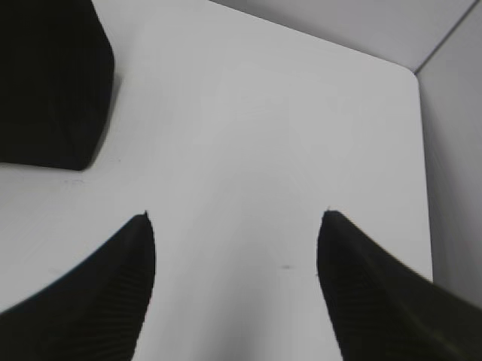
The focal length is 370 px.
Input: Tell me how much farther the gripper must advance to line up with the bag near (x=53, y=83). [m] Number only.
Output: 0.228
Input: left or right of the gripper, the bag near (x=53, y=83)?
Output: left
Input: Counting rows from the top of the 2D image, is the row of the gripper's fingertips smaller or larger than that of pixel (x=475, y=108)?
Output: larger
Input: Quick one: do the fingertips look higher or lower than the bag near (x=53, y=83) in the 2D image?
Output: lower
